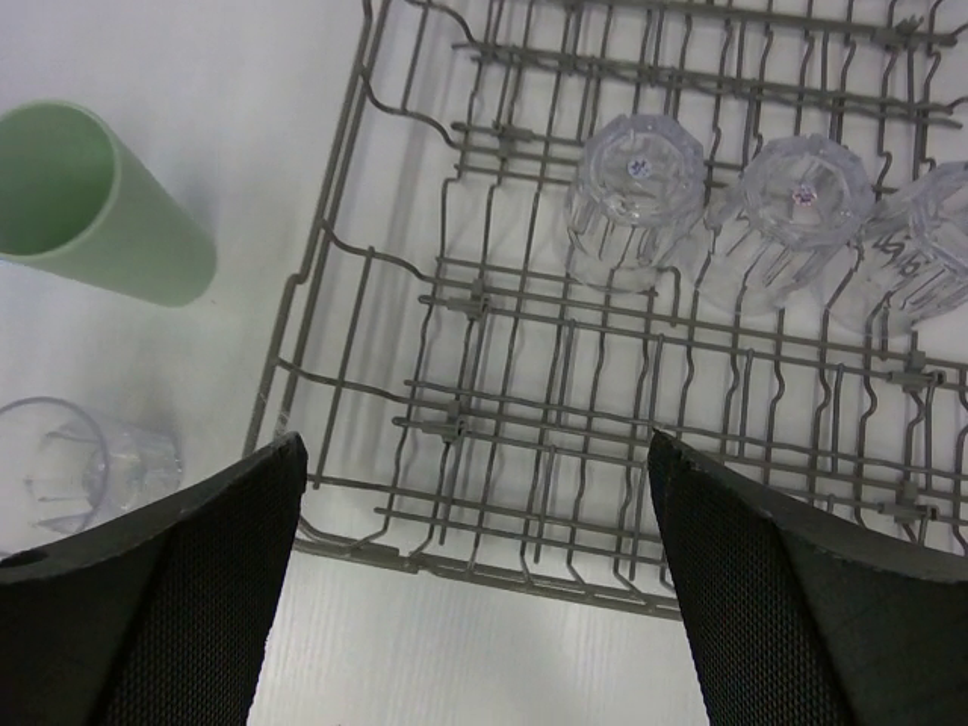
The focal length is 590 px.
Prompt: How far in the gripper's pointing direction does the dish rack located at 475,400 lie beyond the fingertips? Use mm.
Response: About 152 mm.

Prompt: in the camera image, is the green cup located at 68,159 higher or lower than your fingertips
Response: Higher.

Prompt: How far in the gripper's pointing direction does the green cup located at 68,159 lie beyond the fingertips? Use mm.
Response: About 226 mm.

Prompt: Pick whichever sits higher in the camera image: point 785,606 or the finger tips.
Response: The finger tips.

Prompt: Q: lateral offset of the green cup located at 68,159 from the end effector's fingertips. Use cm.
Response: 23.2 cm to the left.

